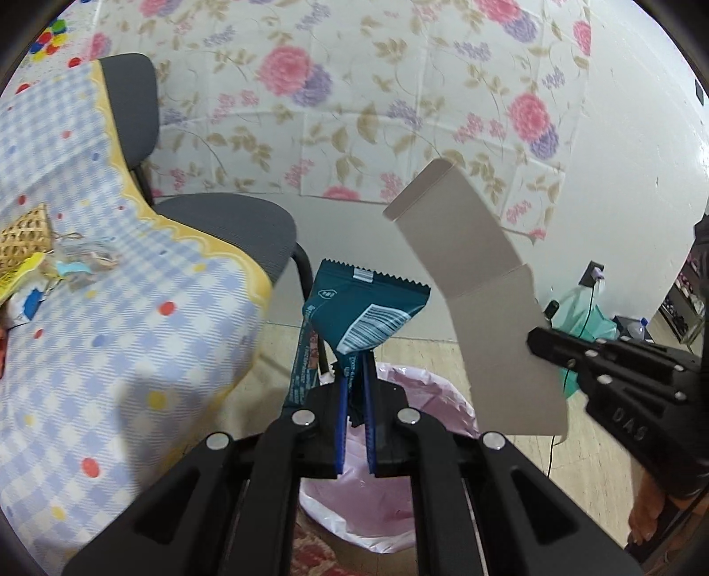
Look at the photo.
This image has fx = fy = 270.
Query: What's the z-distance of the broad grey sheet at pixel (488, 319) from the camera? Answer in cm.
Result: 17.9
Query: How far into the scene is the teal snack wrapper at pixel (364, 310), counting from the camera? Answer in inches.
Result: 4.2
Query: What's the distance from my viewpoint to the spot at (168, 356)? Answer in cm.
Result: 16.8
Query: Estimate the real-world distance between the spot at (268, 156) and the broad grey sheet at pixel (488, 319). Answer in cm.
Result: 52.1
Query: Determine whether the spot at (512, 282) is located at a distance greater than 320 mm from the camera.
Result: no
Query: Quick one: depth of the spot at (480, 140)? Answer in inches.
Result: 17.5
